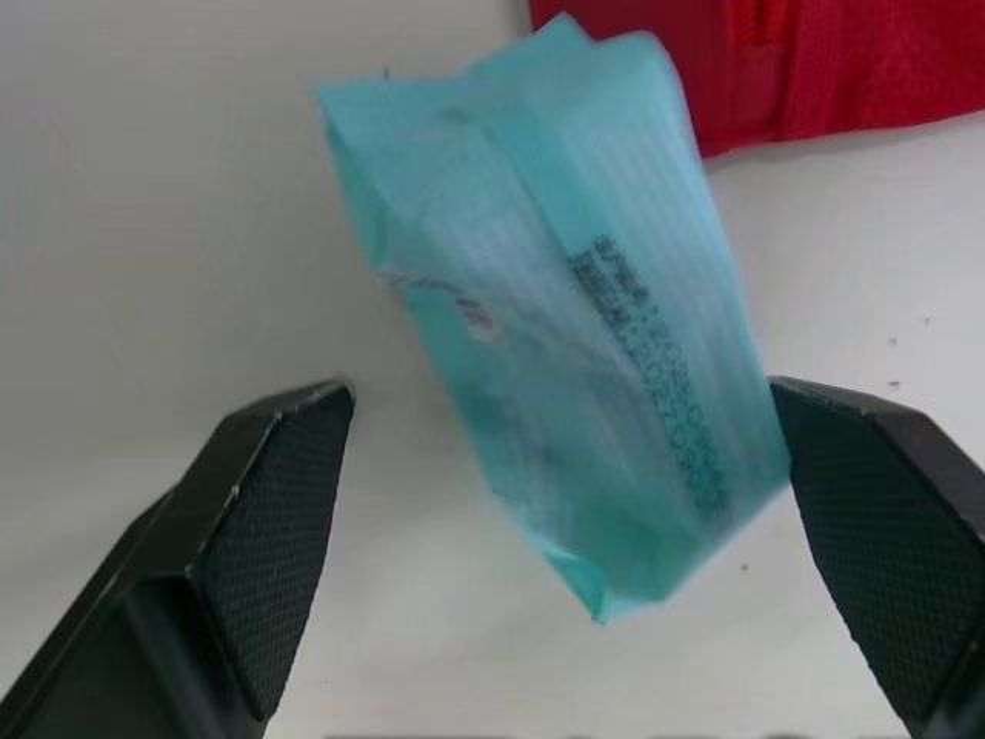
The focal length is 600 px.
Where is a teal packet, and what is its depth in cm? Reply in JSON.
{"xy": [528, 196], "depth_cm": 7.8}
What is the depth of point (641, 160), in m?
0.081
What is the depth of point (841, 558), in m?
0.079
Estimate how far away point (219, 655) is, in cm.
6.1
